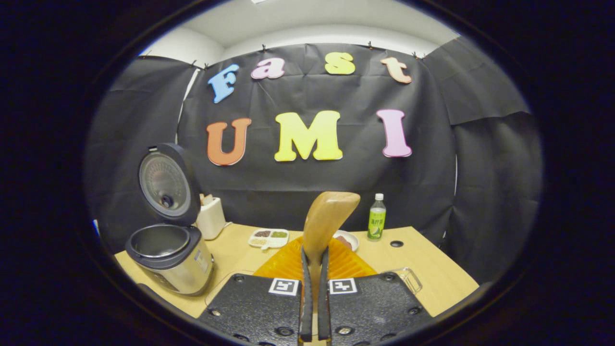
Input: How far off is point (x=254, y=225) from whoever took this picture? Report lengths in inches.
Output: 32.8
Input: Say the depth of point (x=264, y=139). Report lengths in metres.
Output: 0.816
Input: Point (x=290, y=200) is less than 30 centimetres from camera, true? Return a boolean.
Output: False
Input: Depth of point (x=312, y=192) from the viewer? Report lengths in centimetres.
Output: 80.6
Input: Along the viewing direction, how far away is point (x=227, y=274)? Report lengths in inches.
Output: 12.7
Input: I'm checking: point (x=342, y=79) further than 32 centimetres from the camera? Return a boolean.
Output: True
